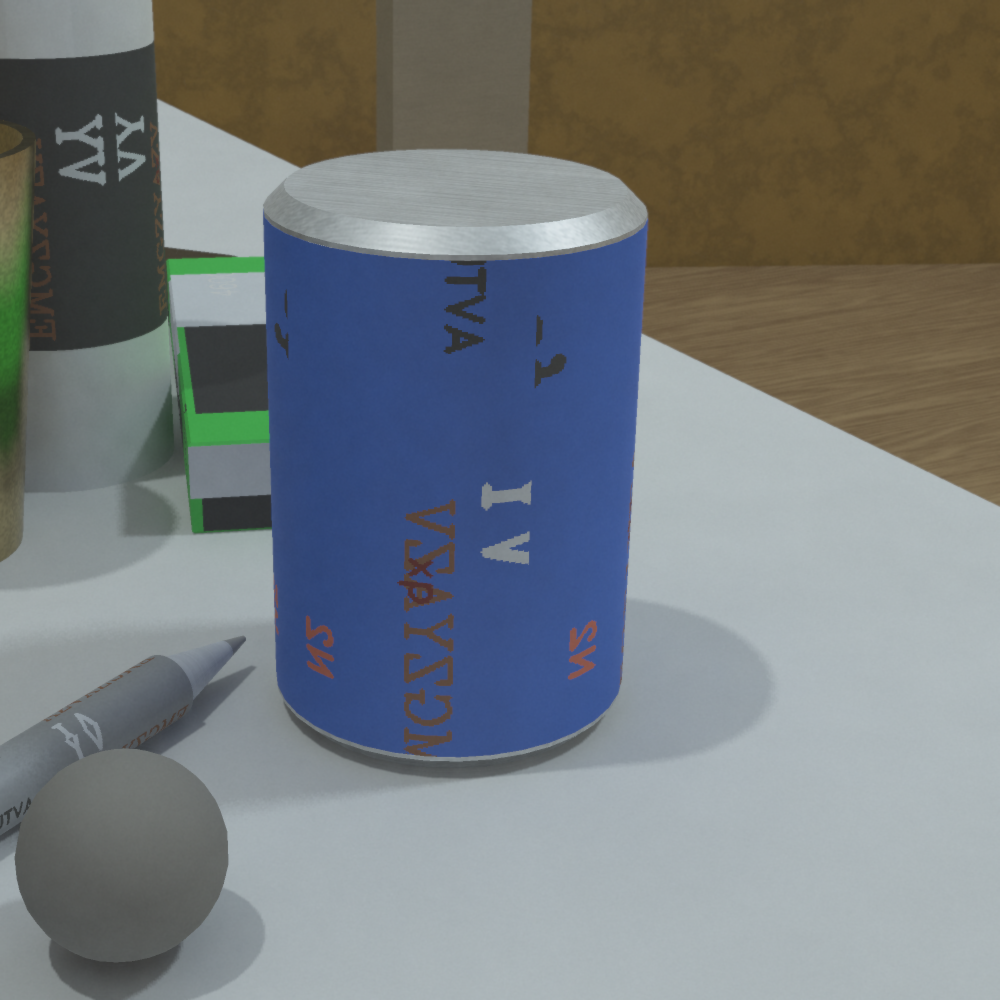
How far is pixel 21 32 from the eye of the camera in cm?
43.3

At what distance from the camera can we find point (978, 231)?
3831 mm

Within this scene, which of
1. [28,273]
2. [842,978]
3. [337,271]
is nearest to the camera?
[842,978]

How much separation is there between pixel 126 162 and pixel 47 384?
6.2 cm

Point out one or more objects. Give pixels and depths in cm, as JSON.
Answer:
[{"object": "ball", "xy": [121, 855], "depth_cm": 27.8}]

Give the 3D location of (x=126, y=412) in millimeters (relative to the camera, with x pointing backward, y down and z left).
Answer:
(-481, -24, 101)

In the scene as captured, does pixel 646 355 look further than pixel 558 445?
Yes

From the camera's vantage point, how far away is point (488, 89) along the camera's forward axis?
2.829 meters

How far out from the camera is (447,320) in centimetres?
31.4

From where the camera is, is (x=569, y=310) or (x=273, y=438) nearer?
(x=569, y=310)

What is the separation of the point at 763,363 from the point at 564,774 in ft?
9.474

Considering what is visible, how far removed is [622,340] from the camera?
33.5 centimetres

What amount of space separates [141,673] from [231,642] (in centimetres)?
2.9

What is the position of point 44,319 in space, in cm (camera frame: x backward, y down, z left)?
(-46.1, -4.7, 11.8)

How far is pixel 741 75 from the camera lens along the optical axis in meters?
3.635

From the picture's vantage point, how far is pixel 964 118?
3730mm

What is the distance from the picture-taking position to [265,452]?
0.452 m

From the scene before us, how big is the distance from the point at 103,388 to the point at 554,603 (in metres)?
0.182
